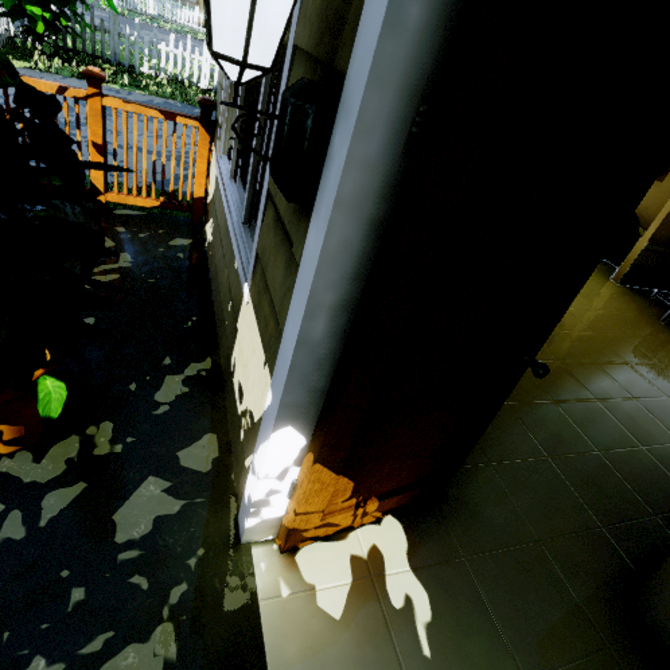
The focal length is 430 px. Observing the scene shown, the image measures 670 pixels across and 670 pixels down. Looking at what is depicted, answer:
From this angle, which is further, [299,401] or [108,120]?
[108,120]

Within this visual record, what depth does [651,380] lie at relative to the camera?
410 centimetres

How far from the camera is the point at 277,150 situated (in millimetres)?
1163

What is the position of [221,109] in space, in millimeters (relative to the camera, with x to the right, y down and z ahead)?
(-827, -1662, 3237)

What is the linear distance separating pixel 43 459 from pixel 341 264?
1.68m

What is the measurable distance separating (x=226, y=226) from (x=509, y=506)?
239 cm

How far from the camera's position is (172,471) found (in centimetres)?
203

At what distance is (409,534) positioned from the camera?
207 cm

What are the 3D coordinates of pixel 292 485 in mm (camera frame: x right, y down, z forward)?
(-156, 572, 1645)

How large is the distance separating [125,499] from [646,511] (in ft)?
9.76

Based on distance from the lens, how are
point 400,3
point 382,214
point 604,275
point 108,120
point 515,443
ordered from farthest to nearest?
point 108,120
point 604,275
point 515,443
point 382,214
point 400,3

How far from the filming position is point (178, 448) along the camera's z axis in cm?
213

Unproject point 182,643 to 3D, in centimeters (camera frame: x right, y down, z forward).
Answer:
(-52, 107, 151)

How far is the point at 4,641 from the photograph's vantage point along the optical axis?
141cm

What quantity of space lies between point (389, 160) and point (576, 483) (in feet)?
8.43

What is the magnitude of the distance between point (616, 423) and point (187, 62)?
39.5 feet

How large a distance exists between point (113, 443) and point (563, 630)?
2.23 metres

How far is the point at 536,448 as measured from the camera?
9.26 ft

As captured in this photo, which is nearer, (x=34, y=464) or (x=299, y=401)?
(x=299, y=401)

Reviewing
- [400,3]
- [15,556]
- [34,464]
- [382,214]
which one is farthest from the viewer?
[34,464]

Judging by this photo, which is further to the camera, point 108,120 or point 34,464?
point 108,120

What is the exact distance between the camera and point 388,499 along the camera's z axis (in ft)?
6.56

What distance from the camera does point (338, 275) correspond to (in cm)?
113
